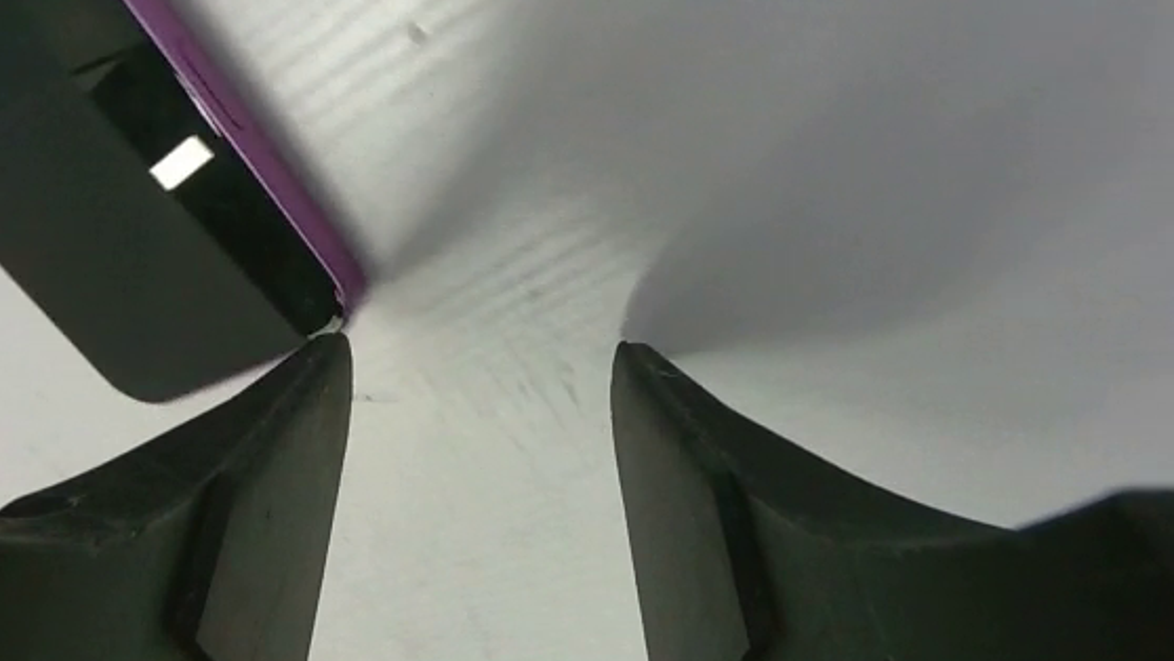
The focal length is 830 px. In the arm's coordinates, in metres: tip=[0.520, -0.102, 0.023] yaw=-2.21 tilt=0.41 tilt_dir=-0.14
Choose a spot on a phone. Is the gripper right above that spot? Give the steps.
Phone: at (7, 49)
Spot straight below the gripper: (489, 326)
Error right in the picture ≈ -0.084 m
Error up in the picture ≈ 0.050 m
Picture right, in the arm's axes = (cos(yaw), sin(yaw)) = (cos(-2.21), sin(-2.21)) = (-0.597, -0.803)
Picture up, in the arm's axes = (-sin(yaw), cos(yaw)) = (0.803, -0.597)
Move = error right · picture right + error up · picture up = -0.084 · (-0.597, -0.803) + 0.050 · (0.803, -0.597) = (0.090, 0.038) m
Goal = tip + move = (0.520, -0.102) + (0.090, 0.038) = (0.610, -0.064) m
Distance to move = √(0.090² + 0.038²) = 0.098 m
Lined up (within 0.02 m)? 0.098 ≥ 0.02, so no
